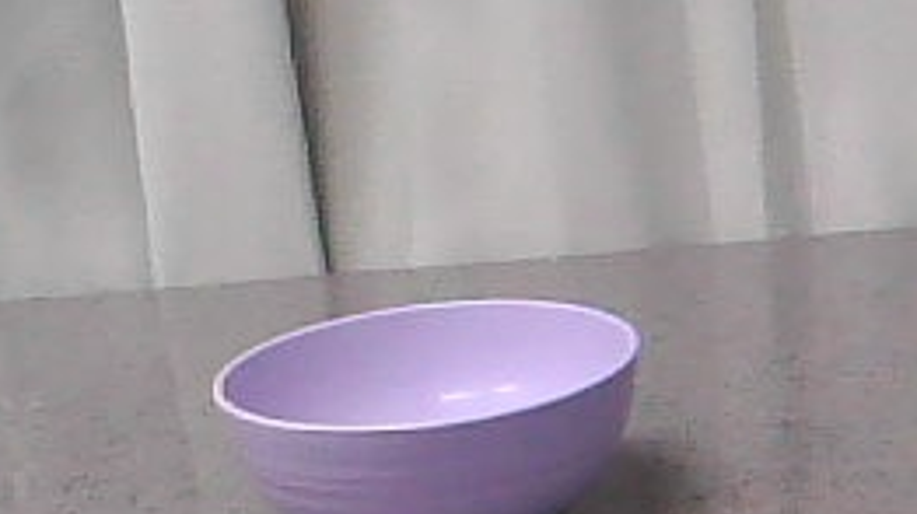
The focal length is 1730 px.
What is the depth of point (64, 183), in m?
0.931
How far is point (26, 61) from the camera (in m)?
0.914
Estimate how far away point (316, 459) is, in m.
0.492
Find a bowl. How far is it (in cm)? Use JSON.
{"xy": [432, 431], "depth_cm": 48.0}
